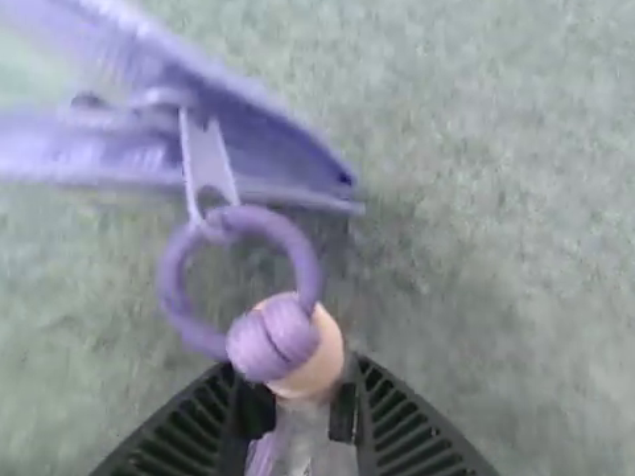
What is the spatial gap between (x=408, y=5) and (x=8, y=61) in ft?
0.74

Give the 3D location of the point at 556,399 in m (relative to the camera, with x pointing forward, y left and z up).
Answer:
(0.232, -0.095, -0.065)

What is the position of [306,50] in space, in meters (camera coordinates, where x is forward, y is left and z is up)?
(0.338, 0.006, 0.104)

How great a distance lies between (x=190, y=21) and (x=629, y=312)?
278 millimetres

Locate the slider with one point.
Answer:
(209, 168)

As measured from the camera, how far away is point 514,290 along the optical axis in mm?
257

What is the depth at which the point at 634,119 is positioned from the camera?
1.000 feet

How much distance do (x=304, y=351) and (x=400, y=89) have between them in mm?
238

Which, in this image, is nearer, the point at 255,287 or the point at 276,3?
the point at 255,287

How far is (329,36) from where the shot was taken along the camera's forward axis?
1.128 feet

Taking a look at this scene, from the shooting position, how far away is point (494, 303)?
0.26m

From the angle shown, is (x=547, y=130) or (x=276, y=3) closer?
(x=547, y=130)

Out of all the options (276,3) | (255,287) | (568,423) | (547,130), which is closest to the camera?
(568,423)

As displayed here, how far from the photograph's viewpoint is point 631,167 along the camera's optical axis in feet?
0.95

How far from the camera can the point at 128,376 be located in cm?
24.4

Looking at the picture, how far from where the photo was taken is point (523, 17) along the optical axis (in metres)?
0.35

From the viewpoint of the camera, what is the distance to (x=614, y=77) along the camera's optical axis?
0.32 m

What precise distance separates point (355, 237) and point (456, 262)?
0.05m
